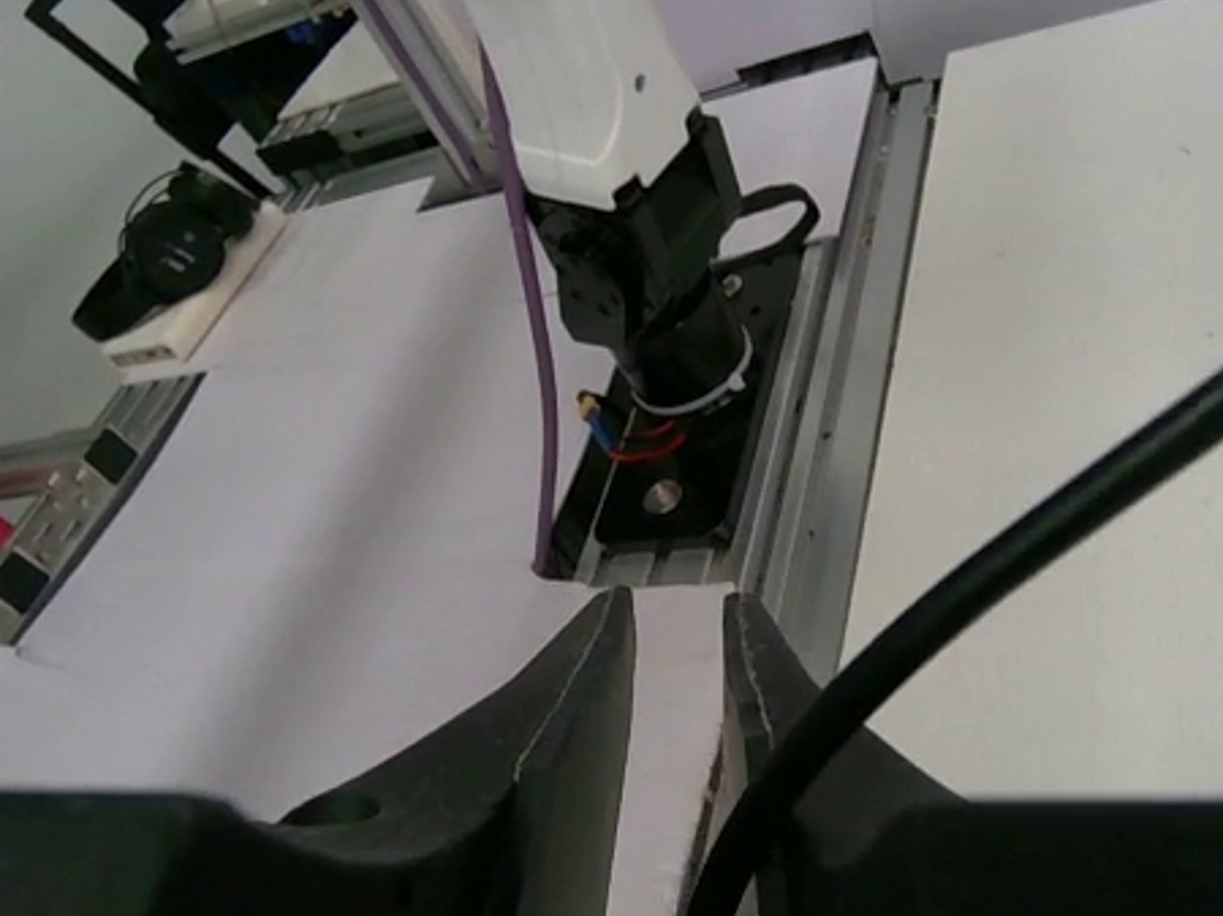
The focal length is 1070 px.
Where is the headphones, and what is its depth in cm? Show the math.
Location: (186, 218)
Edges: (103, 341), (216, 181)
Size in pixels = √((216 - 103)² + (341 - 181)²) = 196 px
True size ≈ 15.6 cm
Depth = focal length · true size / size in pixels = 1070 · 15.6 / 196 = 85.2 cm
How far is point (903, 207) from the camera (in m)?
0.602
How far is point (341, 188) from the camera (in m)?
0.951
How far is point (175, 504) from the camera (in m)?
0.699
